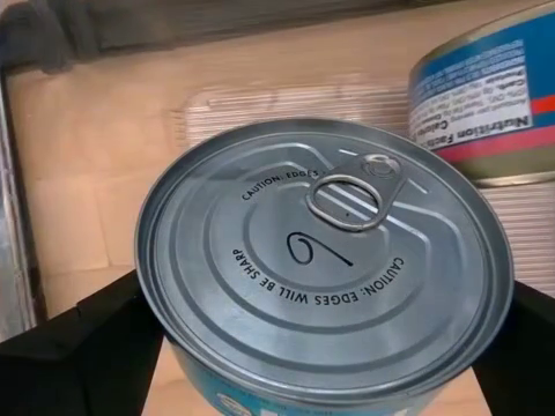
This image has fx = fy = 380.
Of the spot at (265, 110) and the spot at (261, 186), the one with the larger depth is the spot at (265, 110).
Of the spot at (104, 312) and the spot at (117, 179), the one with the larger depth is the spot at (117, 179).
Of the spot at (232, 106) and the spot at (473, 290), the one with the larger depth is the spot at (232, 106).
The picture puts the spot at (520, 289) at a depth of 8 cm.
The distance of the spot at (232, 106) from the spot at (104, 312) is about 12 cm.
